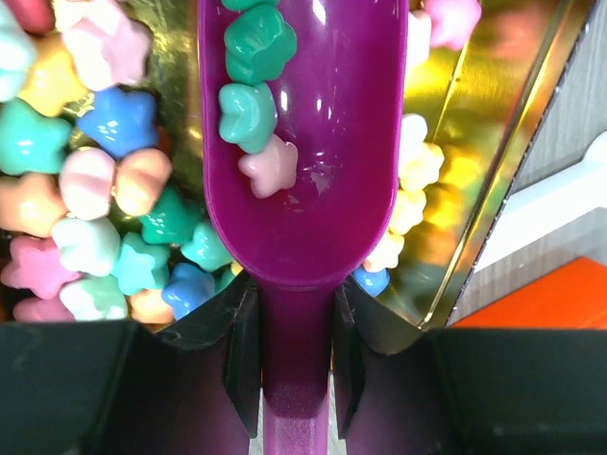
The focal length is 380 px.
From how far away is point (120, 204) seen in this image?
0.396 feet

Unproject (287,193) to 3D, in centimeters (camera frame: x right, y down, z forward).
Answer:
(-0.6, -1.2, 13.5)

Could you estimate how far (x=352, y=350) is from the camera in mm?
75

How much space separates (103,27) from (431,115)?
0.14 meters

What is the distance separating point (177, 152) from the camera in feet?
0.45

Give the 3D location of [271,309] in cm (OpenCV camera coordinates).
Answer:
(-0.9, 2.4, 11.1)

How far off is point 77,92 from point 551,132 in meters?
0.28

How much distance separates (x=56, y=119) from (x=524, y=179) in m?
0.27

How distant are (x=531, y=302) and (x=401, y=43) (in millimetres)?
264

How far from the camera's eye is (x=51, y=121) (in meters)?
0.11

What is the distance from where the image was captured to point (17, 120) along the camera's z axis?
0.11 meters

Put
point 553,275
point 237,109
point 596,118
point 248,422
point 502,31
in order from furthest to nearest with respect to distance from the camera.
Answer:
1. point 553,275
2. point 596,118
3. point 502,31
4. point 237,109
5. point 248,422

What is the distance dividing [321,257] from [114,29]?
0.09 metres

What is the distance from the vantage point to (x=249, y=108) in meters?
0.11

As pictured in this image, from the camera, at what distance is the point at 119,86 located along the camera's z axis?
113 mm

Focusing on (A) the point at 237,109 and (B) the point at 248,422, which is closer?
(B) the point at 248,422

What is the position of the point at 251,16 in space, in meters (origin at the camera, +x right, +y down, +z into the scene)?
(-0.014, -0.058, 0.102)

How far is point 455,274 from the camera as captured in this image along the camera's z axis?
186 mm

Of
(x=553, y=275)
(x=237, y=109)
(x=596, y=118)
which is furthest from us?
(x=553, y=275)

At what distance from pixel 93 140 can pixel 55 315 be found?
0.213ft

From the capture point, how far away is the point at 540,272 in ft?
1.01

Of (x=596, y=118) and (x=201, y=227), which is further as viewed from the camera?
(x=596, y=118)

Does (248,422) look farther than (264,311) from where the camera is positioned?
No
